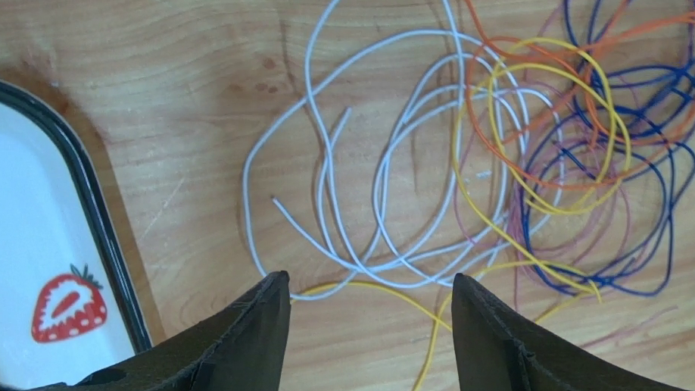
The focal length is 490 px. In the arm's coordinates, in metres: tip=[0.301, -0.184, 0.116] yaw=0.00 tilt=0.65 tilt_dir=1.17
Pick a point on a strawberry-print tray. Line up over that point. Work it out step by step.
Strawberry-print tray: at (10, 307)
Spot straight below the gripper: (312, 205)
Offset right in the image ≈ -0.139 m
Offset up in the image ≈ -0.038 m
Image right, in the arm's axes = (cos(yaw), sin(yaw)) = (cos(0.00), sin(0.00)) = (1.000, 0.000)
Image up, in the arm's axes = (-sin(yaw), cos(yaw)) = (0.000, 1.000)
Move = offset right × image right + offset up × image up = -0.139 × (1.000, 0.000) + (-0.038) × (0.000, 1.000) = (-0.139, -0.038) m
Target = tip + move = (0.301, -0.184) + (-0.139, -0.038) = (0.162, -0.222) m
Distance to move = √((-0.139)² + (-0.038)²) = 0.144 m
Already lined up (within 0.02 m)? 0.144 ≥ 0.02, so no
